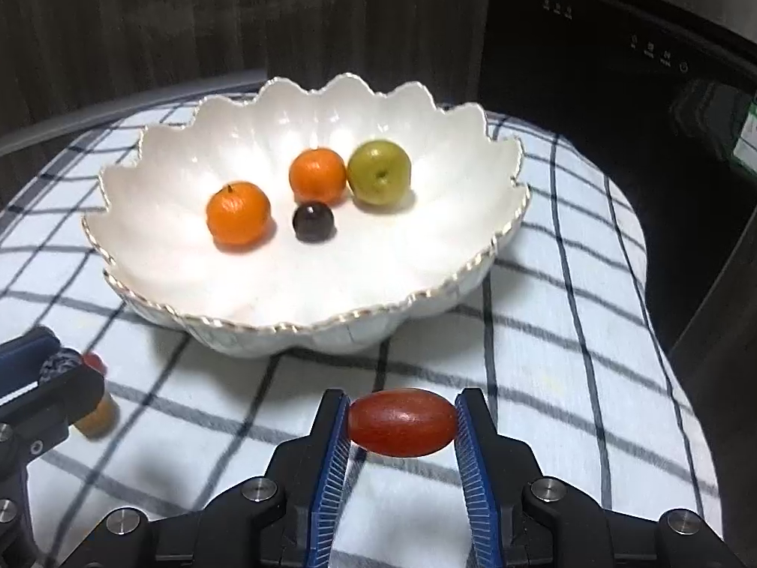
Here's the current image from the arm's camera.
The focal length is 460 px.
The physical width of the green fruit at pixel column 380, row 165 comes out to 4.5cm.
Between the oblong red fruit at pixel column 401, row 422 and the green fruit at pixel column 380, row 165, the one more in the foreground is the oblong red fruit.
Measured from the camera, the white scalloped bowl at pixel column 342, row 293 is 27.5cm away.
